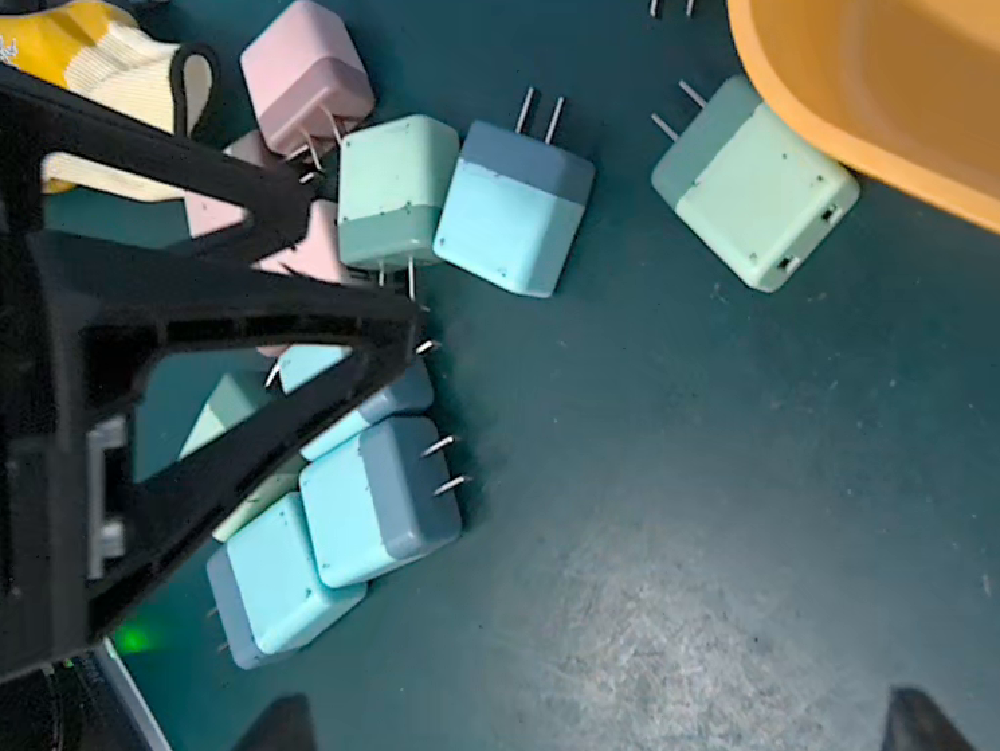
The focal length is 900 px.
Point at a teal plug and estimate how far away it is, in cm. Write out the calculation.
Location: (760, 195)
Endpoints: (687, 128), (816, 245)
Size in pixels = √((816 − 687)² + (245 − 128)²) = 174 px
Physical size ≈ 5.0 cm
Depth = focal length × physical size / size in pixels = 900 × 5.0 / 174 = 25.9 cm
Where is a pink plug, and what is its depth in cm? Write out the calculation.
Location: (304, 66)
Endpoints: (260, 131), (351, 38)
Size in pixels = √((351 − 260)² + (131 − 38)²) = 130 px
Physical size ≈ 4.9 cm
Depth = focal length × physical size / size in pixels = 900 × 4.9 / 130 = 33.9 cm
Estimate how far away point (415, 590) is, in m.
0.319
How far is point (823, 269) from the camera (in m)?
0.270
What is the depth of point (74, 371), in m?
0.126
